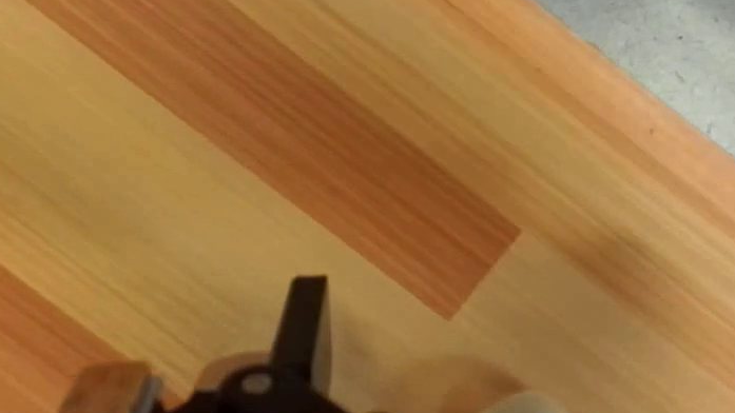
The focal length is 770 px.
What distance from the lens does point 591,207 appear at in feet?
0.68

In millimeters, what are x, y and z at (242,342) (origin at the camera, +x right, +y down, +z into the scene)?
(-35, 39, 222)

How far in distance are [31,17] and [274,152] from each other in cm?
7.5

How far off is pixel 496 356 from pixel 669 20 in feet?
2.23

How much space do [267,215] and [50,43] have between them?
2.94 inches

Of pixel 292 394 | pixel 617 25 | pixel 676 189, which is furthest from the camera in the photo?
pixel 617 25

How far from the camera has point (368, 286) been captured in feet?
0.71

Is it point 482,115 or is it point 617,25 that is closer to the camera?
point 482,115

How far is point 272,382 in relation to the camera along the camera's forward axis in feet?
0.38

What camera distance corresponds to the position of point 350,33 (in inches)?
8.22

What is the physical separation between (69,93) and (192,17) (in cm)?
4.0

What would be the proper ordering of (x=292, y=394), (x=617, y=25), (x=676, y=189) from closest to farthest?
1. (x=292, y=394)
2. (x=676, y=189)
3. (x=617, y=25)

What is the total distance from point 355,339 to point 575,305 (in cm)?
6.2

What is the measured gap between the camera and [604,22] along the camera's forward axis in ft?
2.61

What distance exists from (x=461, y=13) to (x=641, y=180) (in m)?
0.07

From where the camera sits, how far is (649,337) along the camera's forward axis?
8.29 inches

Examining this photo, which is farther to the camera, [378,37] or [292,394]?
[378,37]

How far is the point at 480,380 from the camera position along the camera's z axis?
217 mm

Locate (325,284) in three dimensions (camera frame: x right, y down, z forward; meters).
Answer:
(-0.008, 0.015, 0.146)

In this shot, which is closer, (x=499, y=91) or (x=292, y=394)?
(x=292, y=394)

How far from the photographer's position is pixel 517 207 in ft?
0.69

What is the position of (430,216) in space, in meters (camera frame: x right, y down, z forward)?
(0.018, 0.003, 0.213)

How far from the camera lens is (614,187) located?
206 millimetres
